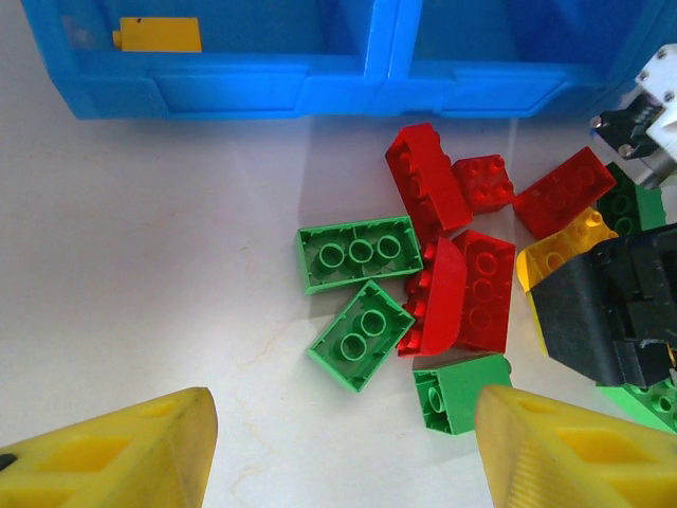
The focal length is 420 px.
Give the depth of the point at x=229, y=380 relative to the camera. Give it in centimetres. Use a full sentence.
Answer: The estimated depth of the point at x=229, y=380 from the camera is 20.8 cm.
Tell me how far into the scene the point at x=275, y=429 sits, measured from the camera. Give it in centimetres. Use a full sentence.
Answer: From where the picture was taken, the point at x=275, y=429 is about 20.7 cm away.
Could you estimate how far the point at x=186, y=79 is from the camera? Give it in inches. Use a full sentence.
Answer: The point at x=186, y=79 lies at roughly 7.6 in from the camera.
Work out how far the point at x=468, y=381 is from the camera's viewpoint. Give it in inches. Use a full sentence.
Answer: The depth of the point at x=468, y=381 is 8.0 in.
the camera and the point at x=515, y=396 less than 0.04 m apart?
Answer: No
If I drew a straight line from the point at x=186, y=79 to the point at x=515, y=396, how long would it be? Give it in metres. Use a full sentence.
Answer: The distance from the point at x=186, y=79 to the point at x=515, y=396 is 0.188 m.
